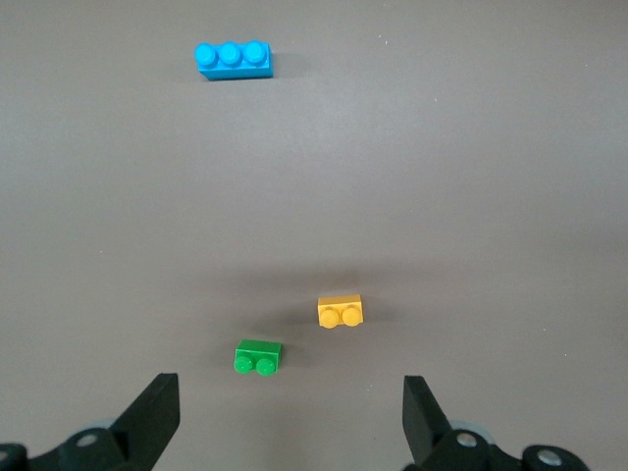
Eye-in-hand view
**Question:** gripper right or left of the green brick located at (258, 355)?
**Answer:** Right.

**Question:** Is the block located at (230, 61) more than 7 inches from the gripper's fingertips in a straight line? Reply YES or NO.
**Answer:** YES.

